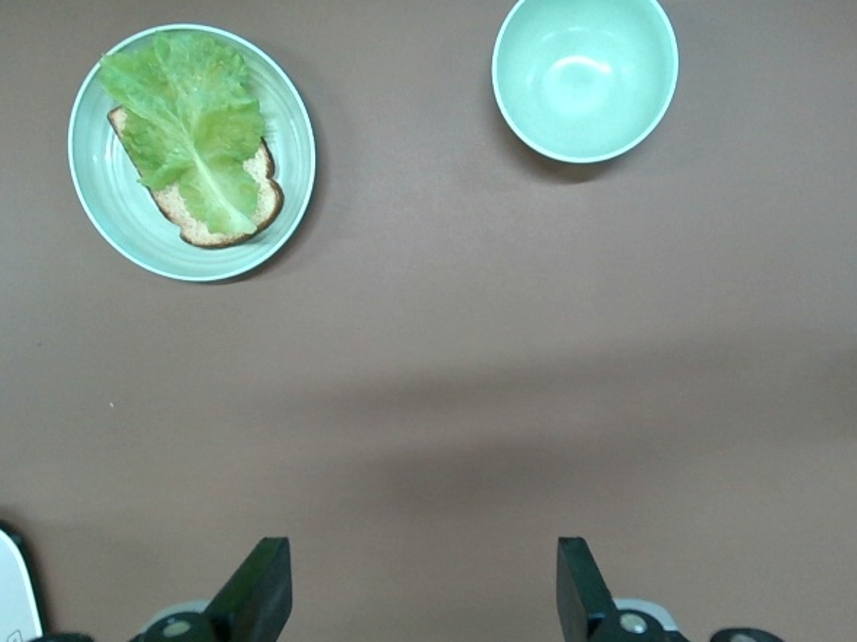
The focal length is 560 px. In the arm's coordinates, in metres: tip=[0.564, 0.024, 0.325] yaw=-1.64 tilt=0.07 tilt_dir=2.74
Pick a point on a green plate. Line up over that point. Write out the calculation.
Green plate: pixel (121, 208)
Where the gripper would land: (456, 358)
Offset right in the picture ≈ -0.275 m
Offset up in the picture ≈ 0.134 m
Picture right, in the arm's axes = (cos(yaw), sin(yaw)) = (cos(-1.64), sin(-1.64)) = (-0.069, -0.998)
Picture up, in the arm's axes = (-sin(yaw), cos(yaw)) = (0.998, -0.069)
Move = offset right × picture right + offset up × picture up = -0.275 × (-0.069, -0.998) + 0.134 × (0.998, -0.069) = (0.153, 0.265) m
Target = tip + move = (0.564, 0.024) + (0.153, 0.265) = (0.717, 0.289) m
Distance to move = √(0.153² + 0.265²) = 0.306 m
Lined up before moving (within 0.02 m)? 0.306 ≥ 0.02, so no
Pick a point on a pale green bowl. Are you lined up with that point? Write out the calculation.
Pale green bowl: pixel (586, 60)
Where the gripper would land: (456, 358)
Offset right in the picture ≈ 0.109 m
Offset up in the picture ≈ 0.239 m
Picture right, in the arm's axes = (cos(yaw), sin(yaw)) = (cos(-1.64), sin(-1.64)) = (-0.069, -0.998)
Picture up, in the arm's axes = (-sin(yaw), cos(yaw)) = (0.998, -0.069)
Move = offset right × picture right + offset up × picture up = 0.109 × (-0.069, -0.998) + 0.239 × (0.998, -0.069) = (0.231, -0.125) m
Target = tip + move = (0.564, 0.024) + (0.231, -0.125) = (0.795, -0.101) m
Distance to move = √(0.231² + (-0.125)²) = 0.263 m
Lined up (within 0.02 m)? 0.263 ≥ 0.02, so no
